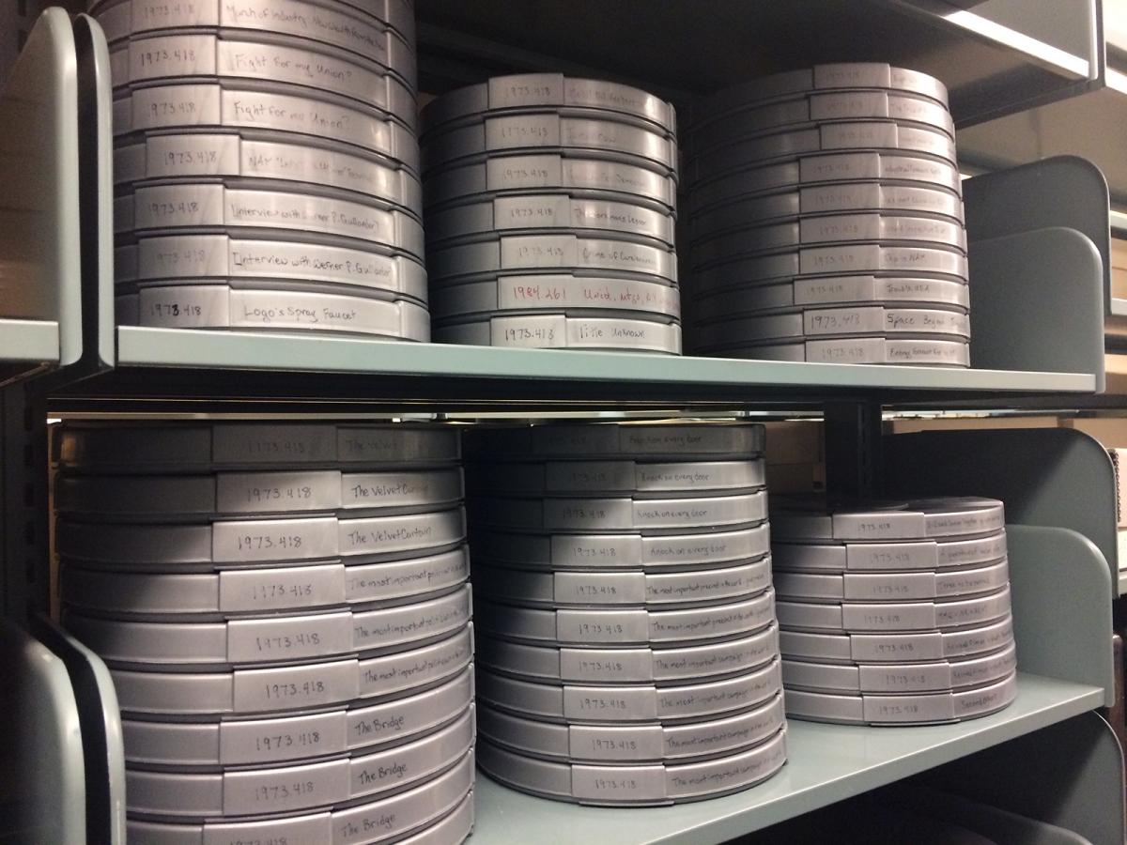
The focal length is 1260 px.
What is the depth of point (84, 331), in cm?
73.4
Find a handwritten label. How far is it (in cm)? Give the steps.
Pixel: (288, 637)
Opposite edges: (226, 642), (350, 632)
Size in pixels = √((350 − 226)² + (642 − 632)²) = 124 px
Real size ≈ 8.1 cm
Distance from the camera = focal length × real size ÷ size in pixels = 1260 × 8.1 ÷ 124 = 82.3 cm
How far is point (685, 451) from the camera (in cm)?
100.6
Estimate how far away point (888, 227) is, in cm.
114.8
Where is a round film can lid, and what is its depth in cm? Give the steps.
Pixel: (263, 586)
Opposite edges: (63, 596), (469, 573)
Size in pixels = √((469 − 63)² + (596 − 573)²) = 407 px
Real size ≈ 26.6 cm
Distance from the camera = focal length × real size ÷ size in pixels = 1260 × 26.6 ÷ 407 = 82.3 cm
